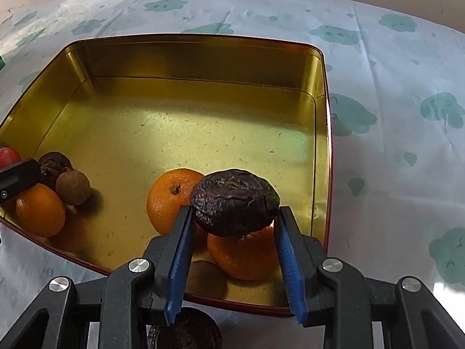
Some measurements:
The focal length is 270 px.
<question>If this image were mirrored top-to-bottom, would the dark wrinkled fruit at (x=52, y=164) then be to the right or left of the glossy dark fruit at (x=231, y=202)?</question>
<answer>left</answer>
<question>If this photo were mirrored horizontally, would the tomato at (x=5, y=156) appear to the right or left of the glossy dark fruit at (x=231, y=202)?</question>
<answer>right</answer>
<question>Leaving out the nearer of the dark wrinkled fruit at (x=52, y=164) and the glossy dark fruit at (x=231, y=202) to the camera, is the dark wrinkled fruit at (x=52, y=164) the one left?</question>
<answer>yes</answer>
